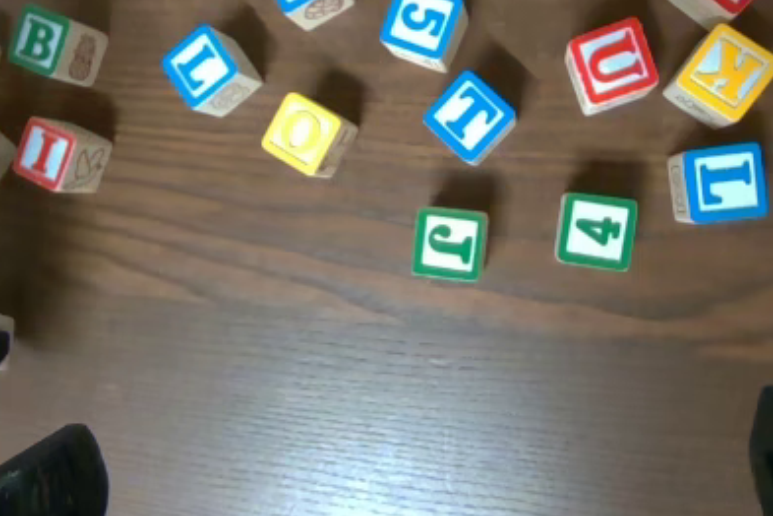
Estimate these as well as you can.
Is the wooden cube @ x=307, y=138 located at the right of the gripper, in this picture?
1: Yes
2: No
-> 2
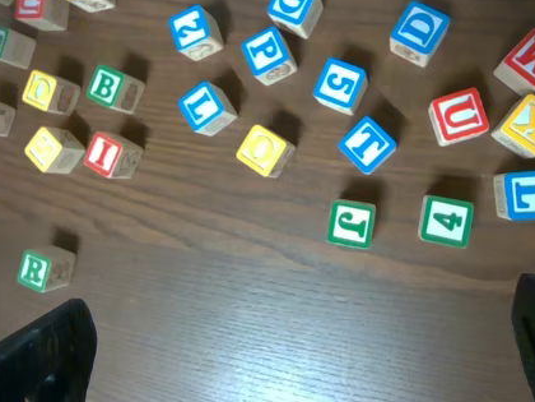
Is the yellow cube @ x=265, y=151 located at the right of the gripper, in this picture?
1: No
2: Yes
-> 1
